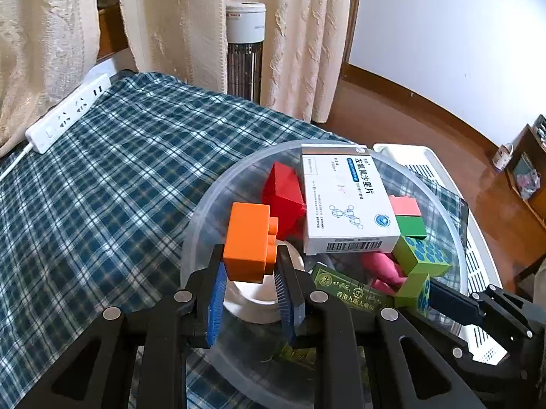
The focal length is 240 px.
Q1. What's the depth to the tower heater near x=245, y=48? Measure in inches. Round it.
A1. 20 in.

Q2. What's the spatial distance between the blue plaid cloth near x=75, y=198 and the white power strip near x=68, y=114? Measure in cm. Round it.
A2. 19 cm.

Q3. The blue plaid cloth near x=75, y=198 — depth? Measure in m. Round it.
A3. 0.21 m.

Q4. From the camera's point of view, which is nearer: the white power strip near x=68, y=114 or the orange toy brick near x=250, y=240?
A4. The orange toy brick.

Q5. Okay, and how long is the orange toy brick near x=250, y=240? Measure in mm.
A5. 38 mm.

